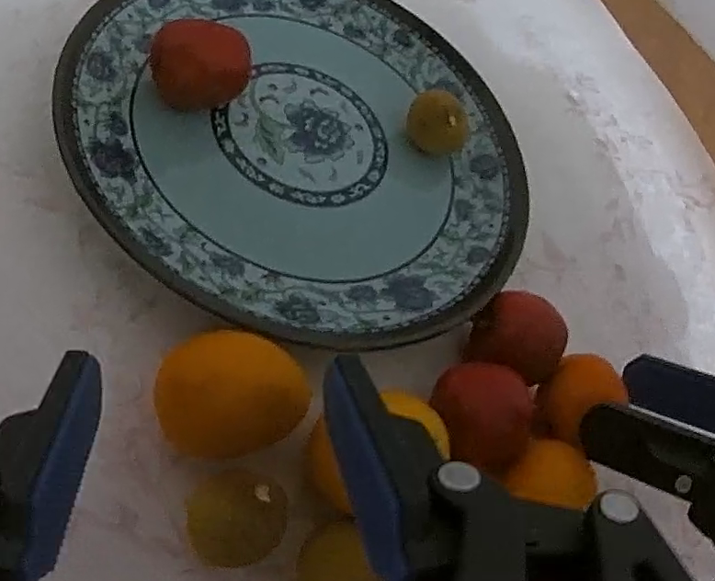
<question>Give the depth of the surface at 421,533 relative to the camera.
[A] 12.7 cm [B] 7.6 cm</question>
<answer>B</answer>
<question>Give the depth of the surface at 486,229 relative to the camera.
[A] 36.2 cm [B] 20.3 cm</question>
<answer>B</answer>
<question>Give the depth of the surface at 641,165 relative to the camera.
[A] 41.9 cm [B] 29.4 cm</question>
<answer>B</answer>
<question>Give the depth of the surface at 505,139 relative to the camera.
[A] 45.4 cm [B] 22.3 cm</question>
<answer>B</answer>
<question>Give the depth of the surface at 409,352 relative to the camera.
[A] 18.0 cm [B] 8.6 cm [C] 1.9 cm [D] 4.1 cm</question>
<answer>A</answer>
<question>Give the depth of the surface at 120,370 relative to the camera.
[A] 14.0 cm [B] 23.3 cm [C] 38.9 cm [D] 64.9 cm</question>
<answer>A</answer>
